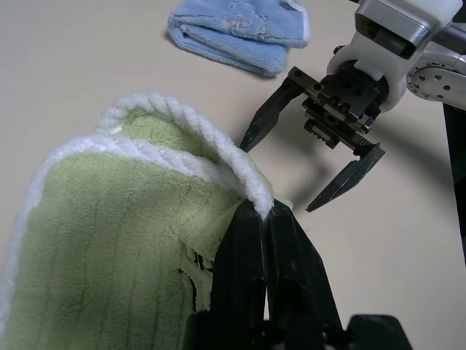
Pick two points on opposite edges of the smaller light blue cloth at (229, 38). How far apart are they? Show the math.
Actual span ≈ 16.2 cm
Endpoints: (172, 38), (308, 38)
Apparent span = 308 − 172 = 136 px
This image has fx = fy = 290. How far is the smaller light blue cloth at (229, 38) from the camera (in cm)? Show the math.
Distance = focal length × actual span ÷ apparent span = 290 × 16.2 ÷ 136 = 34.5 cm
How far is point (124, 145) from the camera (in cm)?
11.9
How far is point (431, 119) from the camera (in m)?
0.379
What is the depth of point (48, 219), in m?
0.113
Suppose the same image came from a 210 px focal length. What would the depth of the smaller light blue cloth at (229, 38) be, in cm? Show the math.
Distance = focal length × actual span ÷ apparent span = 210 × 16.2 ÷ 136 = 25.0 cm
